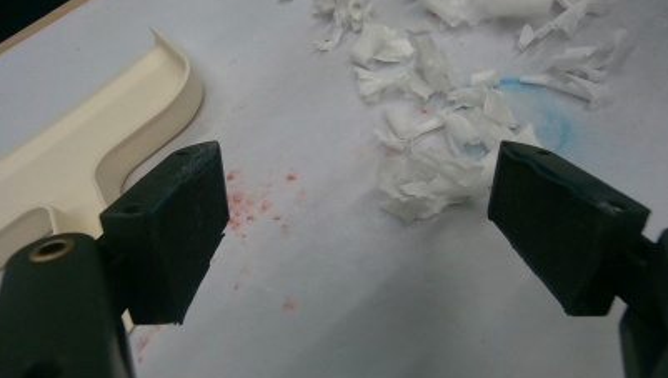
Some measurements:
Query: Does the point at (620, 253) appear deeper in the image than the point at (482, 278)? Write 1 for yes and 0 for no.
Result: 0
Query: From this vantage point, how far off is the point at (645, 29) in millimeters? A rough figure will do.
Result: About 158mm.
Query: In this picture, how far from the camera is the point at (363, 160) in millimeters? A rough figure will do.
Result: Its depth is about 164mm.
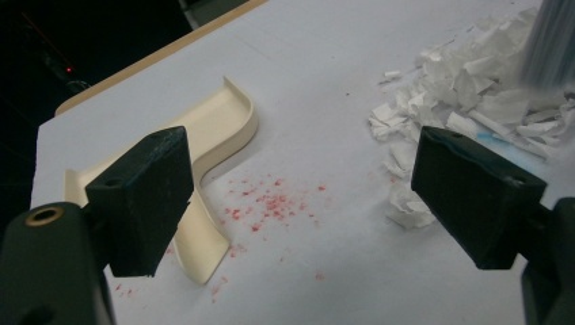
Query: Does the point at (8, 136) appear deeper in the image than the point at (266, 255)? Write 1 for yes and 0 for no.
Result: 1
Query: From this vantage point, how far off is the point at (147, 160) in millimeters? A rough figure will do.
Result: About 79mm.
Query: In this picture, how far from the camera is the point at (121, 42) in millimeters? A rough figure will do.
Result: Its depth is about 1608mm.
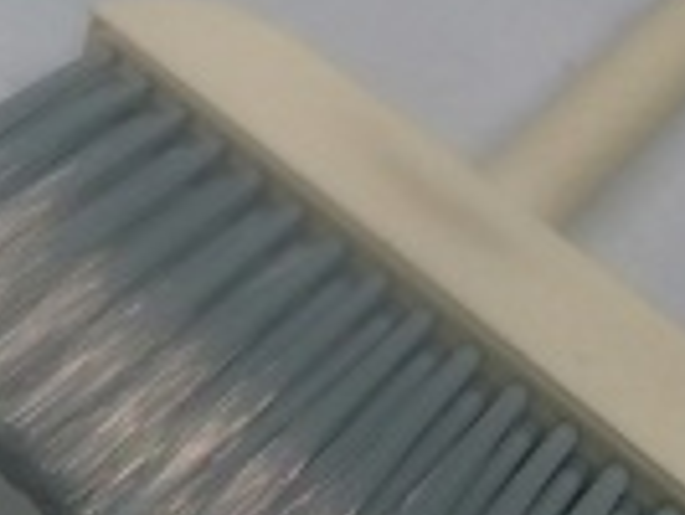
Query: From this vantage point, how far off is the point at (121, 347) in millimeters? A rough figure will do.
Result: About 174mm.
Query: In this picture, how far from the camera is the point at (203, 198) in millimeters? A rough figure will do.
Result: Its depth is about 197mm.
